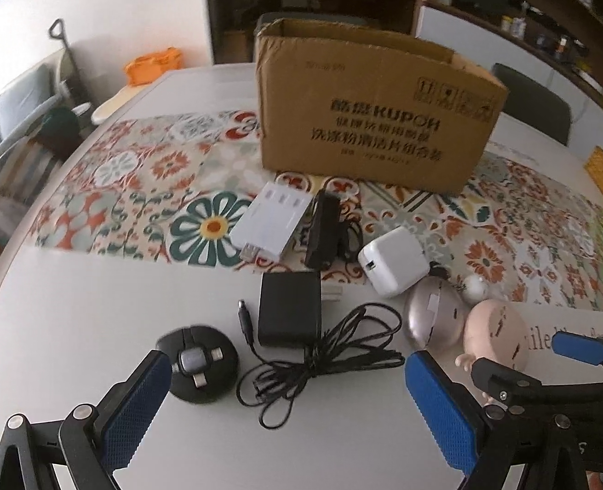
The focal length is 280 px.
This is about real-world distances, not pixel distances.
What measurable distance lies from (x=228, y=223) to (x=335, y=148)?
127mm

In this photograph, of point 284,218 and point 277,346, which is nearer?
point 277,346

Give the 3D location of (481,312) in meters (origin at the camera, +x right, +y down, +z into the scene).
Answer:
(0.135, 0.046, 0.175)

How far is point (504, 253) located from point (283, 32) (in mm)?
368

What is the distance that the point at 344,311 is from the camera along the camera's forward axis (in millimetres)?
210

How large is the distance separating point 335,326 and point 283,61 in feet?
0.712

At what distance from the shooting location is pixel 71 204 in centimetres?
27.7

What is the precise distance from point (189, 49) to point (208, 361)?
1727 mm

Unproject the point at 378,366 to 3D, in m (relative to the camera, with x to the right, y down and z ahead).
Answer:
(0.050, 0.076, 0.163)

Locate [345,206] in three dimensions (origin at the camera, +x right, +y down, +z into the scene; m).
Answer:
(0.043, -0.038, 0.277)

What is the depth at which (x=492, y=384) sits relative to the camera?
0.109 m

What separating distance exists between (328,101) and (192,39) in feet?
5.121

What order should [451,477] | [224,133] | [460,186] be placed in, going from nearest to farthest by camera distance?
[451,477]
[460,186]
[224,133]

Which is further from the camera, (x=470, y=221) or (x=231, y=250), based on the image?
(x=470, y=221)

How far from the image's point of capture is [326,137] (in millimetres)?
259

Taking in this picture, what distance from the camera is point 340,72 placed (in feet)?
0.669

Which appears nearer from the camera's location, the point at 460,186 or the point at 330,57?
the point at 330,57

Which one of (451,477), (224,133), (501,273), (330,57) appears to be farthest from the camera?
(224,133)

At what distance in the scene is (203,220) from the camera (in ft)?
0.851

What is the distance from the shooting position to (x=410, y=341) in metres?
0.184

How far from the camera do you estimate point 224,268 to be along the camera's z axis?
0.750 ft

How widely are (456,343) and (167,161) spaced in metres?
0.372

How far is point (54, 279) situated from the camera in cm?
21.0
